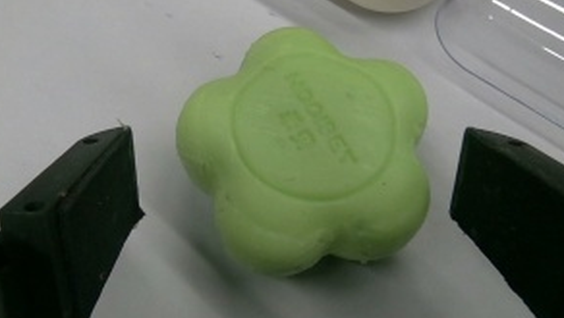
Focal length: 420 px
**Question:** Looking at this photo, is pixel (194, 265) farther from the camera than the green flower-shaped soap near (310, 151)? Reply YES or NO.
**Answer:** YES

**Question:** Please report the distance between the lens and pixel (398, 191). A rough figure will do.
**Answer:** About 9 cm.

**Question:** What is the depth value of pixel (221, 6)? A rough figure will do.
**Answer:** It's about 15 cm away.

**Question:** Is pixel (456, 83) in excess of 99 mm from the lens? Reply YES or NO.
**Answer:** YES

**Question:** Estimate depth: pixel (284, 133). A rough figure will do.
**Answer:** It's about 10 cm away.

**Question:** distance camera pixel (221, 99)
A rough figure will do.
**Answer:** 10 cm or so.

